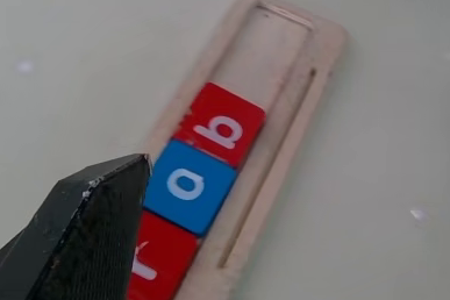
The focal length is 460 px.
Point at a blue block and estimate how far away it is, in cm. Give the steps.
Location: (190, 183)
Endpoints: (169, 221), (204, 152)
Apparent size = √((204 - 169)² + (221 - 152)²) = 77 px
Actual size ≈ 3.1 cm
Depth = focal length · actual size / apparent size = 460 · 3.1 / 77 = 18.5 cm
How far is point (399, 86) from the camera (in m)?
0.224
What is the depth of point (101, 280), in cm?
7.4
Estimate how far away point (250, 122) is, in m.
0.197
